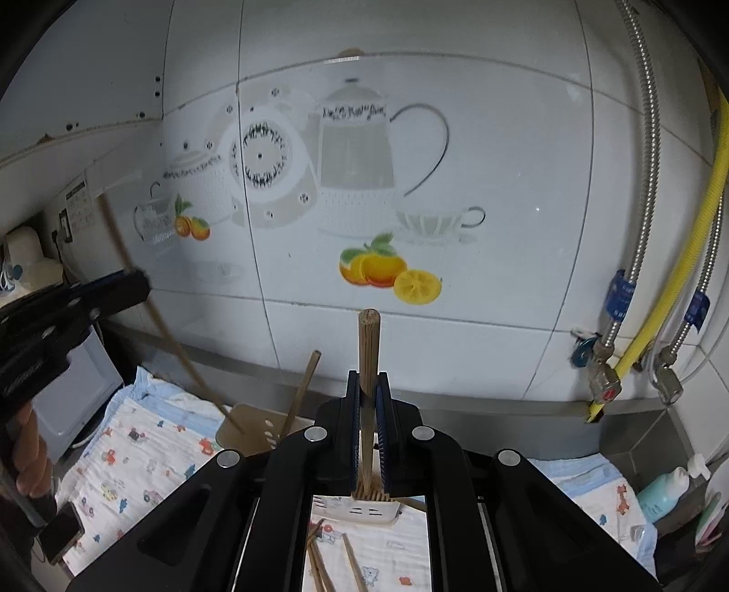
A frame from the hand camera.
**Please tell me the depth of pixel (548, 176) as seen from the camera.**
18.0 cm

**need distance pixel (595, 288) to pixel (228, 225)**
39.7 cm

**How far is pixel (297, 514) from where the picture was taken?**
4.9 cm

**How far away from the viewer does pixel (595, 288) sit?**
21.3 cm

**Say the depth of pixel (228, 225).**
27.5 cm

